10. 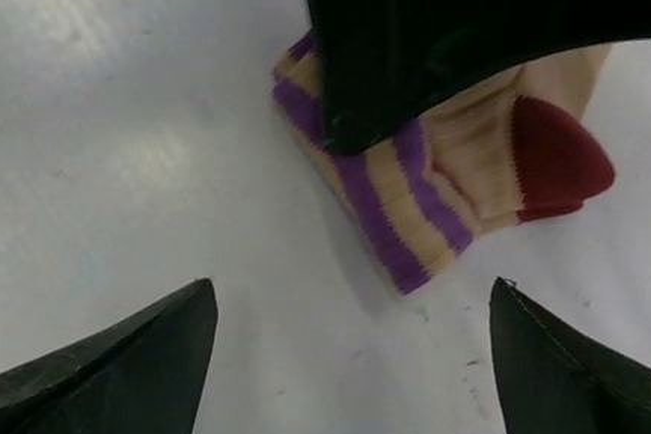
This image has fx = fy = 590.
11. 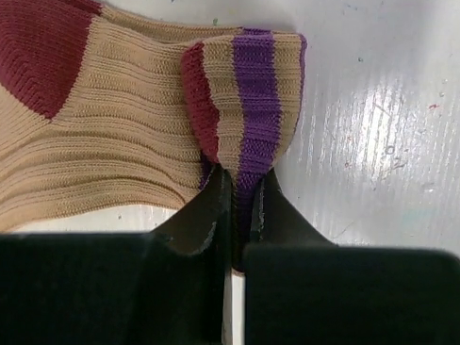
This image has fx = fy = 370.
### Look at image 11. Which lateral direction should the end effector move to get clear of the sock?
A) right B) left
A

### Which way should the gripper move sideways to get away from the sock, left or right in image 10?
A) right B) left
B

